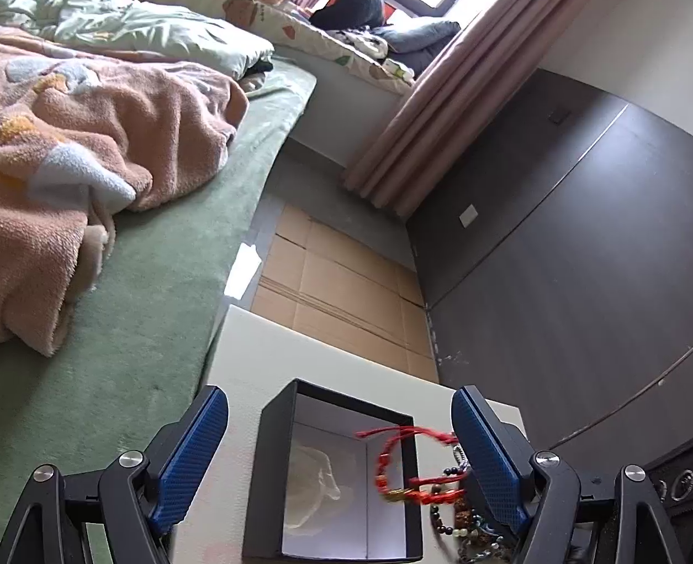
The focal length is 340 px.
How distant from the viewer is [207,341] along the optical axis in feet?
0.867

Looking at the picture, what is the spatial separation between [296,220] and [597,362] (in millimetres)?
1138

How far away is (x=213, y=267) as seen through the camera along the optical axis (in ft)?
1.044

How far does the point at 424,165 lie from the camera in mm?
1596

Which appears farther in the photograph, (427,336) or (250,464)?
(427,336)

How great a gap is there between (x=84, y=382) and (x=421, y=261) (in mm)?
1522

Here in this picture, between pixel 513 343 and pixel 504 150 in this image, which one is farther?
pixel 504 150

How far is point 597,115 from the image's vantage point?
880 mm

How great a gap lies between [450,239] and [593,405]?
0.971 m

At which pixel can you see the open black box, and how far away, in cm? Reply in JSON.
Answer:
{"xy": [334, 471], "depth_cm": 24.0}

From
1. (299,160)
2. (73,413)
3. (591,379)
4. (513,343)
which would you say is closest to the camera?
(73,413)

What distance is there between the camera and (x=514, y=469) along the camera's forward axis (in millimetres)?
69

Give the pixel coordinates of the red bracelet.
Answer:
[406,465]

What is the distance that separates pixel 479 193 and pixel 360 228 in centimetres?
56.9

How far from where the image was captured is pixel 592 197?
836mm

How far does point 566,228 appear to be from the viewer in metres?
0.898

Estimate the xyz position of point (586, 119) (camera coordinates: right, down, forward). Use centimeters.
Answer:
(89.3, -61.4, 92.9)

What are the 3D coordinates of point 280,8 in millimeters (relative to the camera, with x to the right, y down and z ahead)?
(-301, -1319, 1223)

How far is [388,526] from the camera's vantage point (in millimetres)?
201
